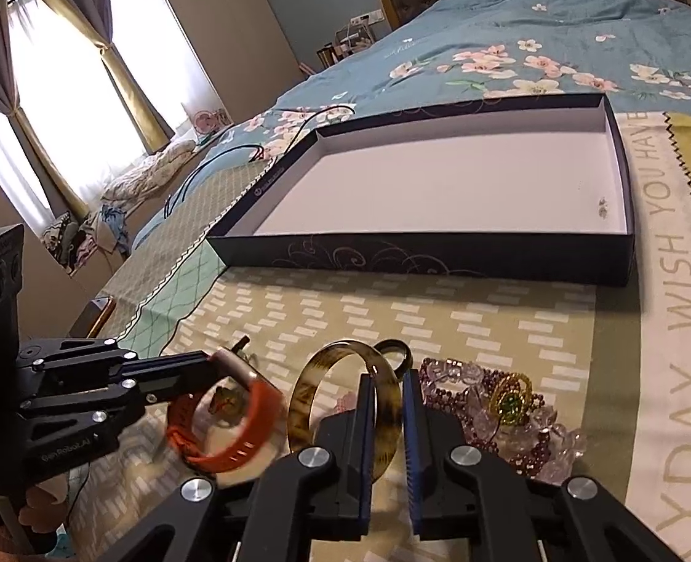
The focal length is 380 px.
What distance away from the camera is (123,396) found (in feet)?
0.49

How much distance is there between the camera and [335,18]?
2.25 m

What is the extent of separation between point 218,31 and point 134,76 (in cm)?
64.8

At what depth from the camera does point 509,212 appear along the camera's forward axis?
0.21 meters

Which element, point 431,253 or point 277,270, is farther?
point 277,270

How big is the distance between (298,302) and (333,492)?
0.565ft

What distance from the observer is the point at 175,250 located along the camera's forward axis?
39.6 centimetres

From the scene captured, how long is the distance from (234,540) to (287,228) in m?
0.27

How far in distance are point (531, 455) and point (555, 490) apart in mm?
39

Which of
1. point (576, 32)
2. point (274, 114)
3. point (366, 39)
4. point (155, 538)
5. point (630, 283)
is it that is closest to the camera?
point (155, 538)

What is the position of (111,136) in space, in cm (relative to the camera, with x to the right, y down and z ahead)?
(-160.8, -97.3, 206.6)

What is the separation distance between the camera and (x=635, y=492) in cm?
8.5

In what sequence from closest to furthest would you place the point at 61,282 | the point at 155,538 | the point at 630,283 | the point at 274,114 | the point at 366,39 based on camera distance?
the point at 155,538, the point at 630,283, the point at 274,114, the point at 61,282, the point at 366,39

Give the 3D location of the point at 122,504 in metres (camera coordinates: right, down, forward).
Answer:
(-0.141, 0.132, 0.171)

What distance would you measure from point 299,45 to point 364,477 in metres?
3.17

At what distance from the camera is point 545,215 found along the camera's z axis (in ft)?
0.65

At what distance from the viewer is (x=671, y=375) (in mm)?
104

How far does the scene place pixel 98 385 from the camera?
7.22 inches

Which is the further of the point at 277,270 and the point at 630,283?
the point at 277,270

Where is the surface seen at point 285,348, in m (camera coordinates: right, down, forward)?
(-0.034, 0.038, 0.213)

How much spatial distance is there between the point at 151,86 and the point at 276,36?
1028 mm

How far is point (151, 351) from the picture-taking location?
0.28 metres

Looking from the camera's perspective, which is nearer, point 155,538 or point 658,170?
point 155,538
